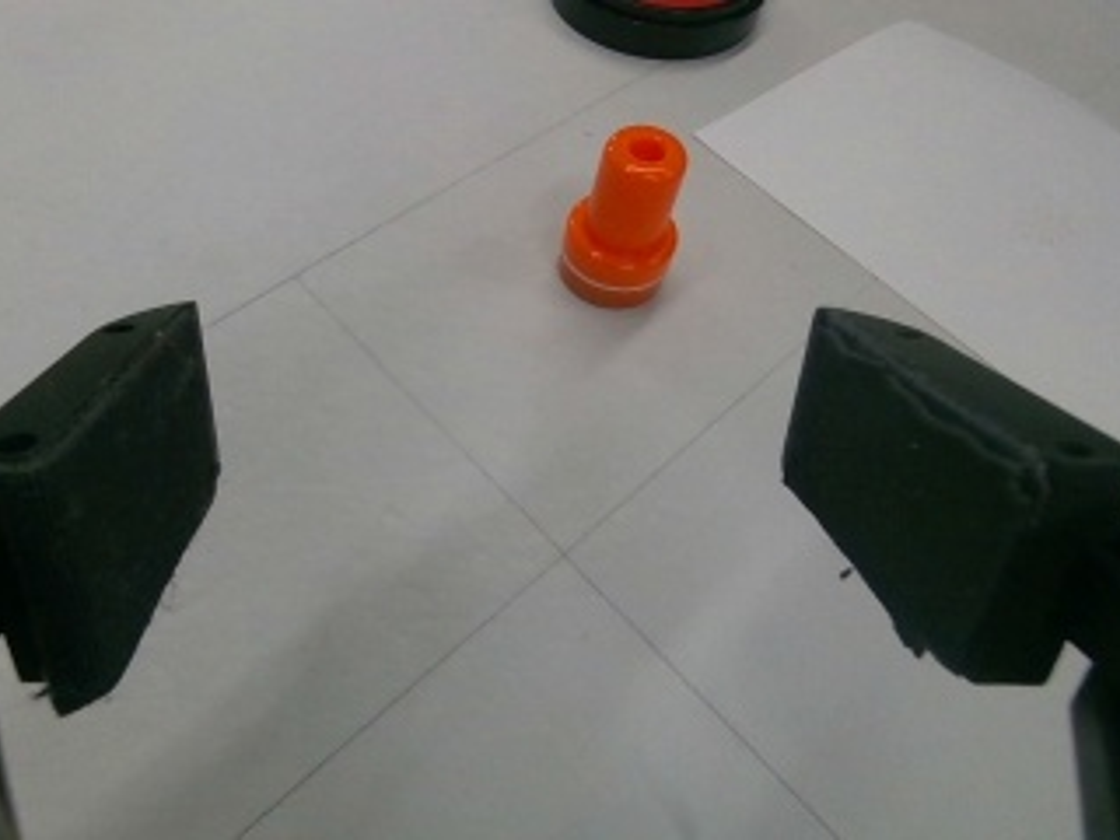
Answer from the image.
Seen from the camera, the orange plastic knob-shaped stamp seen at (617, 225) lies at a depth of 17 cm.
